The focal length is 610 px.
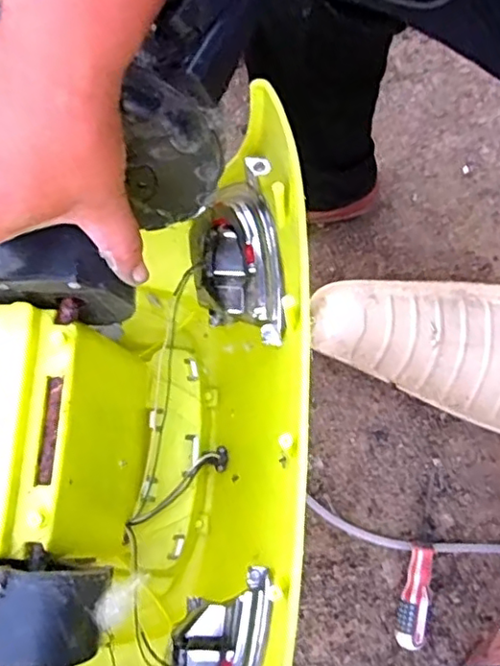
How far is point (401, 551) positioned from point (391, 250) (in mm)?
371

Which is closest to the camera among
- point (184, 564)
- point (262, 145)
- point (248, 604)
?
point (248, 604)

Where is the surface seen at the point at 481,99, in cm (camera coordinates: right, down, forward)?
(30.9, -31.0, 83.5)

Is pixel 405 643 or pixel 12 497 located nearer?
pixel 12 497

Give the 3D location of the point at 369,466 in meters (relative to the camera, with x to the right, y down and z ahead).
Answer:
(0.145, 0.164, 0.728)

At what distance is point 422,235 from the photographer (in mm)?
789

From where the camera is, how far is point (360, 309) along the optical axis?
2.447ft

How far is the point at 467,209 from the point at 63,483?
63.7 cm

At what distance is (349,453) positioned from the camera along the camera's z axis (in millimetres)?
743

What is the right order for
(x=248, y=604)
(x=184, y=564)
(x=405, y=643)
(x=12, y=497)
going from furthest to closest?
(x=405, y=643) → (x=184, y=564) → (x=248, y=604) → (x=12, y=497)

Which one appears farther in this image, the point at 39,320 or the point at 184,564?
the point at 184,564

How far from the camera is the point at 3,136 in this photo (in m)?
0.29

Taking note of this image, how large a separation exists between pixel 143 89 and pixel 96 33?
6.6 centimetres

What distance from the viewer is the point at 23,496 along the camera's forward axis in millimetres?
344

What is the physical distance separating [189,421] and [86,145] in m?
0.25

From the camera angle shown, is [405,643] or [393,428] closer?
[405,643]

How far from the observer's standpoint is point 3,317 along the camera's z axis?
0.37 metres

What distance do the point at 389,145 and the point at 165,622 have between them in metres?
0.66

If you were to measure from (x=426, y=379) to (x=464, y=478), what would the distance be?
0.410ft

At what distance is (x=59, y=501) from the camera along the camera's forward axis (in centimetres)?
35.2

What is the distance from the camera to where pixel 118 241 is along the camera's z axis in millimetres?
348

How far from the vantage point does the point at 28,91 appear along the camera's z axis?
280 millimetres

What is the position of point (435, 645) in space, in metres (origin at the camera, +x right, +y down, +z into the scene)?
(0.211, 0.355, 0.661)
